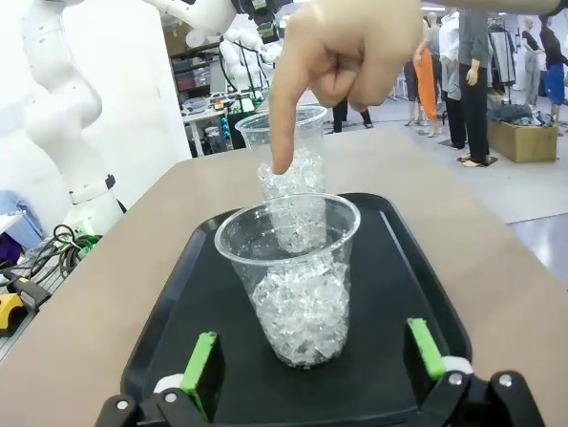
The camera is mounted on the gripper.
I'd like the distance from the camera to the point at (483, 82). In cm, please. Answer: It's 267.1 cm away.
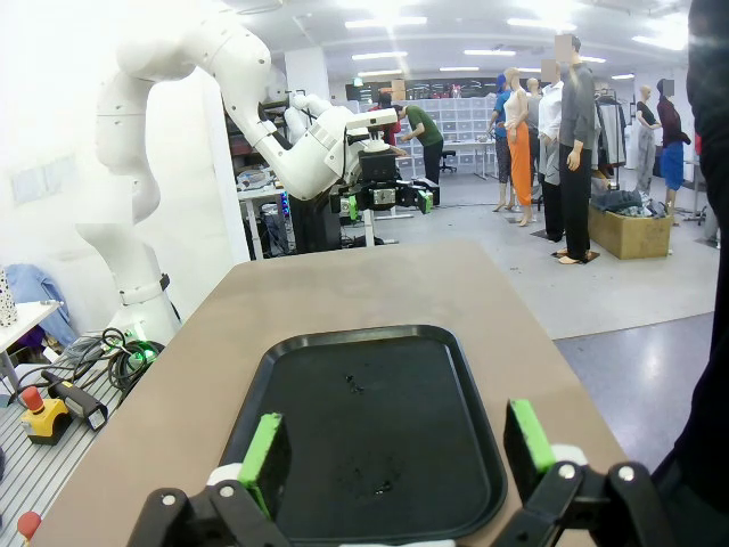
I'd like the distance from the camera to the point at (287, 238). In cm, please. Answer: It's 378.4 cm away.
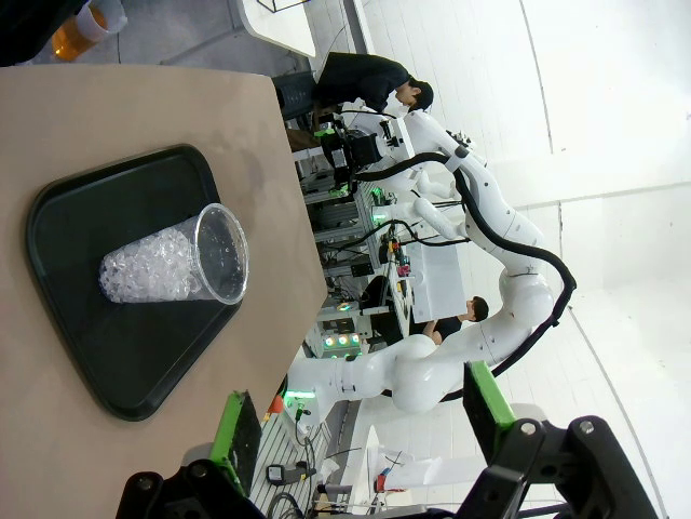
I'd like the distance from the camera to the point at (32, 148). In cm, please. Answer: It's 26.9 cm away.
